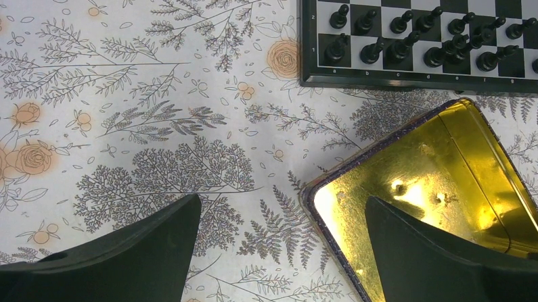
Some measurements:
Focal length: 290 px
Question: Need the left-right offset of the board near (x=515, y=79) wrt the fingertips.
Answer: right: 23.7 cm

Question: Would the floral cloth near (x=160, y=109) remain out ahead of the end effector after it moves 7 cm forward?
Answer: yes

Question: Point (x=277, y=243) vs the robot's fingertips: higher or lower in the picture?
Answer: lower

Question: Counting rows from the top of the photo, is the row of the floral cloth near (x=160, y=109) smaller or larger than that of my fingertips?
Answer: smaller

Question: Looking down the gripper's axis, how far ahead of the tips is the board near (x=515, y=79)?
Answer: 17.9 cm

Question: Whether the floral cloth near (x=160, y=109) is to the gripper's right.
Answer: no

